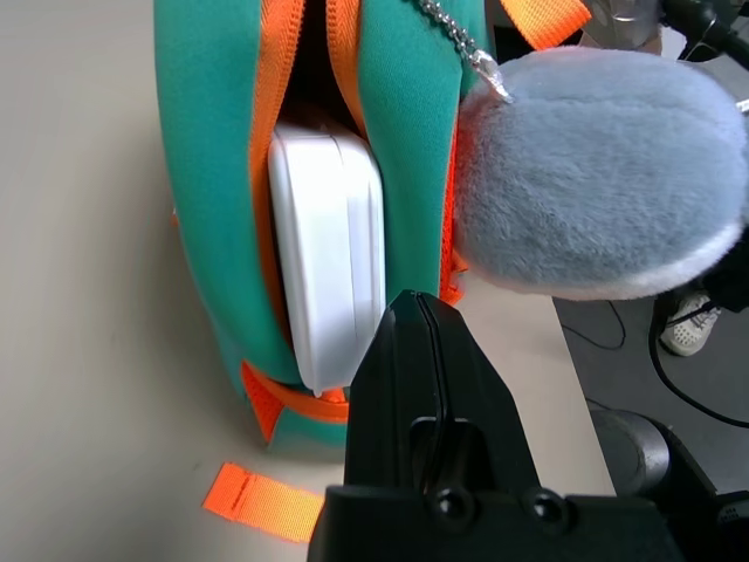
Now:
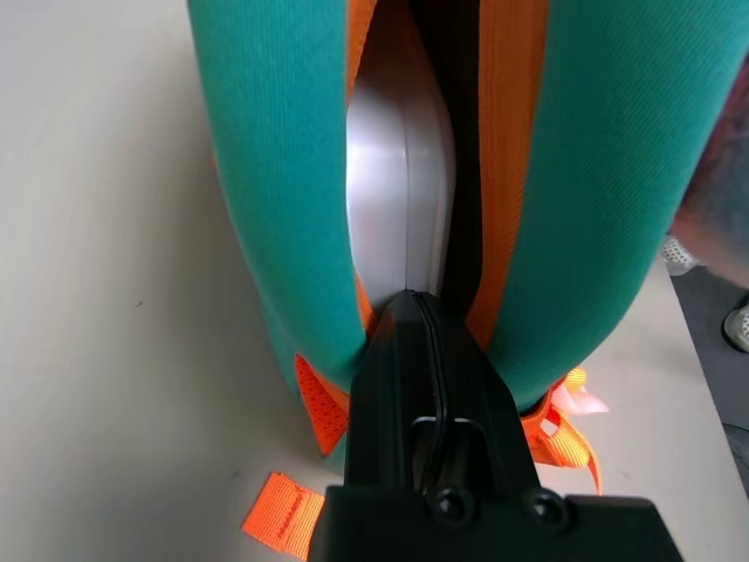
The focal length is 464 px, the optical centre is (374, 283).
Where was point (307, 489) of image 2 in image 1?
[253, 473]
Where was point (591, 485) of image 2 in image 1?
hidden
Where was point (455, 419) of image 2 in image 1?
on the gripper
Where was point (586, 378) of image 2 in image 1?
hidden
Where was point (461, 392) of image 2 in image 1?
on the gripper
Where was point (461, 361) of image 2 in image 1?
on the gripper
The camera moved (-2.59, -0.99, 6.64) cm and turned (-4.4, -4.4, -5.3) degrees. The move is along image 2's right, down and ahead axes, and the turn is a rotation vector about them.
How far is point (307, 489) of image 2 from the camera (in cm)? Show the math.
In image 1: (253, 473)
Lens distortion: small
Corrected for the turn = (253, 473) rotated by (4.4, 4.4, 5.3) degrees = (278, 420)
Parallax in y = 420 − 489 = -69 px
Pixels from centre = 420 − 283 = 137 px
Depth = (focal length × move down − pixels from centre × move ahead) ÷ parallax = (464 × (-0.99) − 137 × 6.64) ÷ (-69) = (-459.36 − 909.68) ÷ (-69) = -1369.04 ÷ (-69) = 19.8 cm
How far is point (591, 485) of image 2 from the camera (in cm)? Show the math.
In image 1: hidden, so can't triangulate
Estimated depth ≈ 23.2 cm
